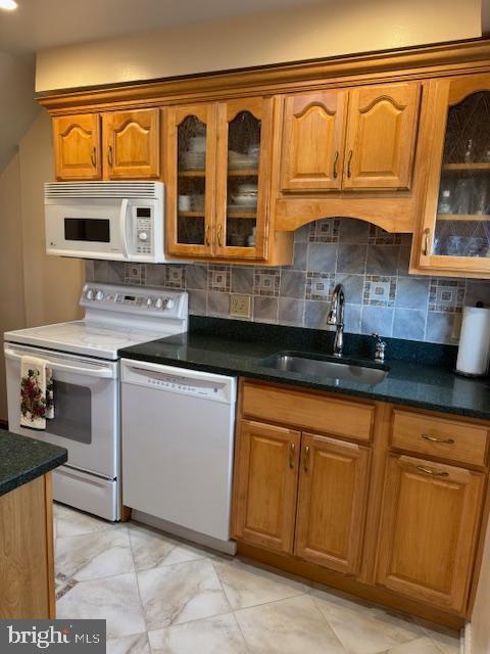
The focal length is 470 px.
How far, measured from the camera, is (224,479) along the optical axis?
2098mm

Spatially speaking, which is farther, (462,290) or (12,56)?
(12,56)

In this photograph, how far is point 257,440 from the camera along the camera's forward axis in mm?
2025

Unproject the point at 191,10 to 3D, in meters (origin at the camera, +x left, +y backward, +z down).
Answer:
(0.23, -2.00, -1.35)

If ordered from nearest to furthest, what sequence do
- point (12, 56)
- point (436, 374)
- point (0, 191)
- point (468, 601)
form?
point (468, 601)
point (436, 374)
point (12, 56)
point (0, 191)

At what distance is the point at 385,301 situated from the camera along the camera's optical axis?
2.26 metres

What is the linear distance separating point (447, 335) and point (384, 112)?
1.01 m

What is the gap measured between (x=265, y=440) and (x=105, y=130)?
179cm

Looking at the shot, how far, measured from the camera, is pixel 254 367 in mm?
2027

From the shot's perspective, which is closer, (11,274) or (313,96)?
(313,96)

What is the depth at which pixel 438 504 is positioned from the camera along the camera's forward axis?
5.64 feet

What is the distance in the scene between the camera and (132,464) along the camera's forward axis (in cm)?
232

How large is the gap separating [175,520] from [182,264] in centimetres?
139

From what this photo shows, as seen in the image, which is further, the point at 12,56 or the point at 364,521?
the point at 12,56

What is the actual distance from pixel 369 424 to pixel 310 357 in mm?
596

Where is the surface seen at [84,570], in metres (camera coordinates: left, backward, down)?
(0.72, -2.09, 1.09)

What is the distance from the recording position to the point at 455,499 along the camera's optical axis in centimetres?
169

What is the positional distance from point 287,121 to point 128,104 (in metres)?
0.89

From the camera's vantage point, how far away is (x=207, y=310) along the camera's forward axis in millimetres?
2717

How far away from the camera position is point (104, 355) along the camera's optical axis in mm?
2256

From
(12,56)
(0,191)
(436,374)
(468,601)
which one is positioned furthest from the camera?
(0,191)

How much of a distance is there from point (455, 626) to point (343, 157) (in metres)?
1.93

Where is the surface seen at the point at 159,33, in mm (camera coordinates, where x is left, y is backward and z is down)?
(402, -2205, -1383)
